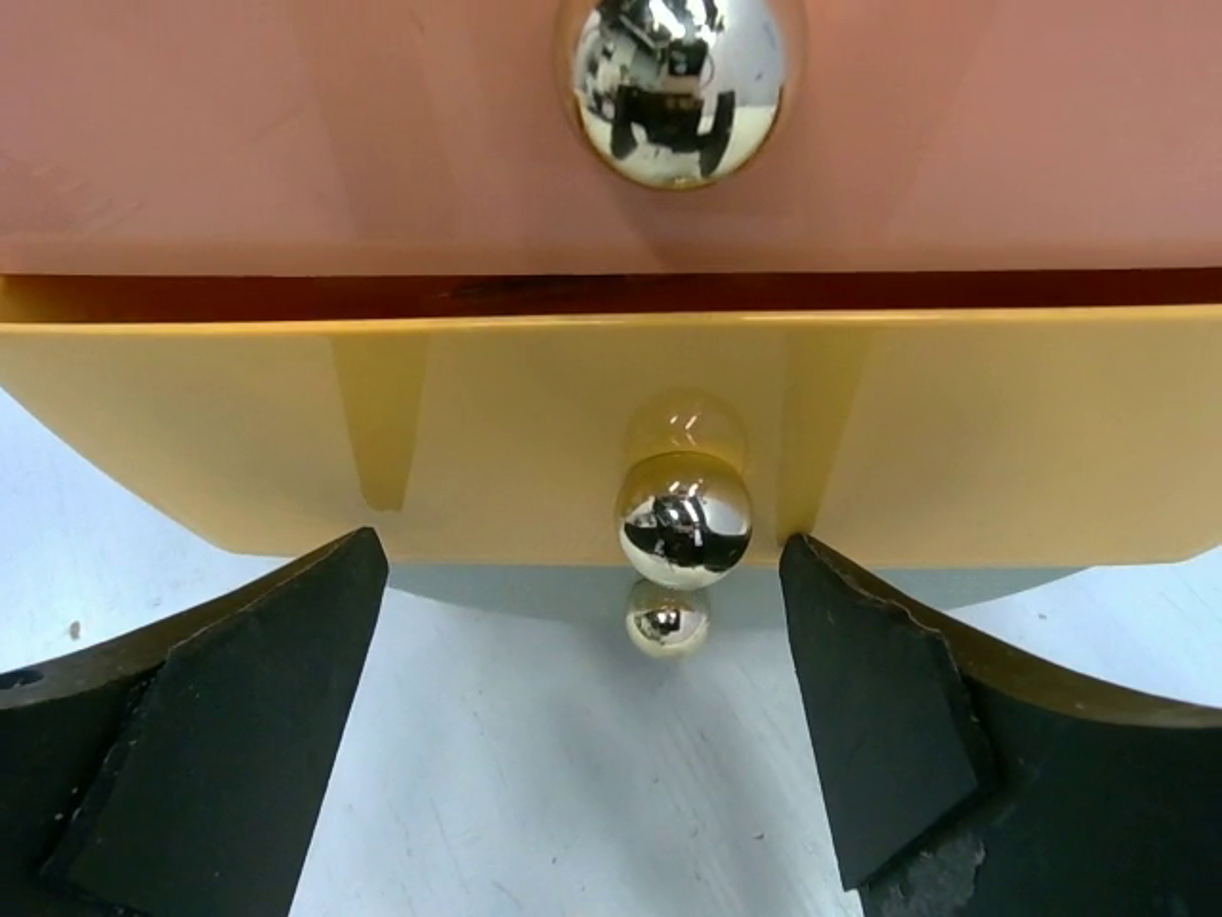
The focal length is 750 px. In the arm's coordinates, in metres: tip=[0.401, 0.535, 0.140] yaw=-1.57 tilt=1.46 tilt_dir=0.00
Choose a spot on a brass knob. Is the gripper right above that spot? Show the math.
Brass knob: pixel (676, 81)
Where the gripper would land: (579, 553)
Gap right in the picture ≈ 0.019 m
Gap up in the picture ≈ 0.002 m
Picture right, in the arm's axes = (cos(yaw), sin(yaw)) = (cos(-1.57), sin(-1.57)) = (0.001, -1.000)
Picture up, in the arm's axes = (-sin(yaw), cos(yaw)) = (1.000, 0.001)
Move = gap right × picture right + gap up × picture up = 0.019 × (0.001, -1.000) + 0.002 × (1.000, 0.001) = (0.002, -0.019) m
New position = tip + move = (0.401, 0.535) + (0.002, -0.019) = (0.403, 0.516) m
Distance to move = √(0.002² + (-0.019)²) = 0.019 m
Lined up (within 0.02 m)? 0.019 < 0.02, so yes
